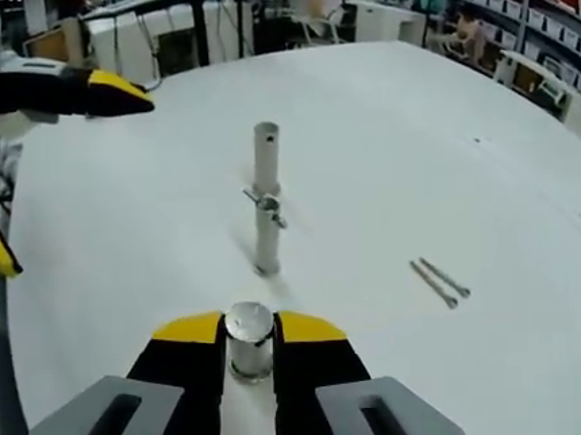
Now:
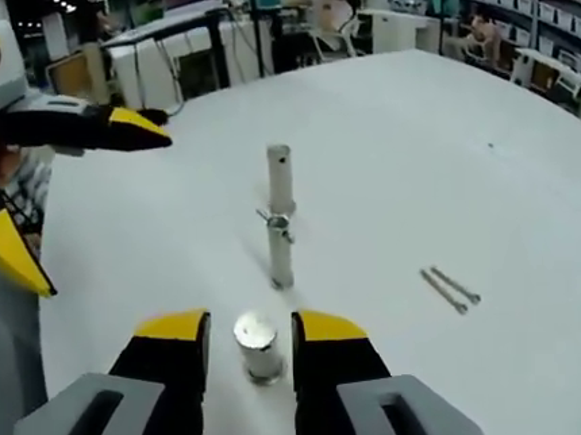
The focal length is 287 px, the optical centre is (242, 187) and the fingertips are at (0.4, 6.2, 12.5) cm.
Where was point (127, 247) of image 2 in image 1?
[101, 224]
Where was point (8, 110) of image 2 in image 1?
out of view
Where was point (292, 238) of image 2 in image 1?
[283, 222]
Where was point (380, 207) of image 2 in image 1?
[368, 194]
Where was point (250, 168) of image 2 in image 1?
[231, 149]
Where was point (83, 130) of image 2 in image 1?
[59, 95]
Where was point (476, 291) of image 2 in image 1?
[465, 285]
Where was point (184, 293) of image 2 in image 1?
[161, 277]
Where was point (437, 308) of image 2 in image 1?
[426, 301]
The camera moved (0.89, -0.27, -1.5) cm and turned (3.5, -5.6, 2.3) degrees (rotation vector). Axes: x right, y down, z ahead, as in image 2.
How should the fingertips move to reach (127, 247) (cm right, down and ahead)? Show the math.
In image 1: (101, 224)
Lens distortion: too large to triangulate
Depth by eye ≈ 25.2 cm
Right of the camera ≈ -10.9 cm
Down from the camera ≈ 5.8 cm
Offset = (right, down, depth) - fingertips = (-10.9, 5.8, 25.2) - (0.4, 6.2, 12.5) = (-11.3, -0.4, 12.7) cm
Between the fingers? no
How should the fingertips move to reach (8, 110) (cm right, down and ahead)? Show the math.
In image 1: out of view, so can't triangulate
Depth by eye ≈ 15.3 cm
Right of the camera ≈ -17.2 cm
Down from the camera ≈ -5.7 cm
Offset = (right, down, depth) - fingertips = (-17.2, -5.7, 15.3) - (0.4, 6.2, 12.5) = (-17.6, -11.9, 2.8) cm
Between the fingers? no
